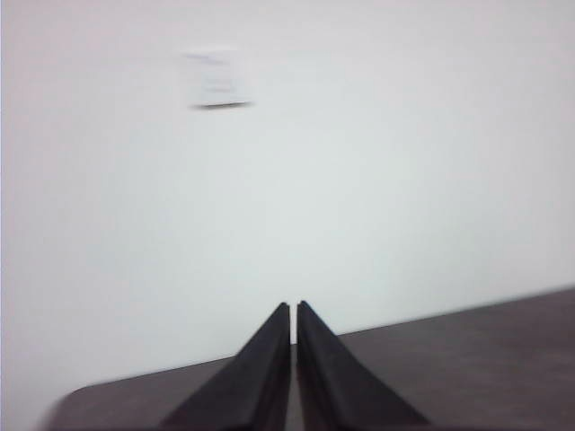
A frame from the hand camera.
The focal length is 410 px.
Can you tell me whether the surface at x=13, y=88 or the white wall near x=404, y=162 is closer to the camera?
Answer:
Weighing the surface at x=13, y=88 against the white wall near x=404, y=162 for camera distance, the nearer is the surface at x=13, y=88.
Is the surface at x=535, y=98 less than 44 centimeters away from where the picture was taken?
Answer:
No.
Is it the surface at x=464, y=36 or the surface at x=334, y=402 that's farther from the camera?
Answer:
Comparing how far the surface at x=464, y=36 and the surface at x=334, y=402 are from the camera, the farther is the surface at x=464, y=36.
Estimate the distance from the camera to the surface at x=164, y=217. Report lengths in cm. Round it.
Answer:
The surface at x=164, y=217 has a depth from the camera of 70 centimeters.
Verify: the surface at x=415, y=415 has smaller depth from the camera than the surface at x=179, y=376.
Answer:
Yes.
Please determine how far apart the white wall near x=404, y=162 and the surface at x=535, y=98 are. Report lengths in cm. Round it.
Answer:
The Euclidean distance from the white wall near x=404, y=162 to the surface at x=535, y=98 measures 32 centimeters.
Can you measure the surface at x=464, y=36 to the surface at x=179, y=376? Report lengths in cm. Round it.
Answer:
The surface at x=464, y=36 and the surface at x=179, y=376 are 83 centimeters apart.
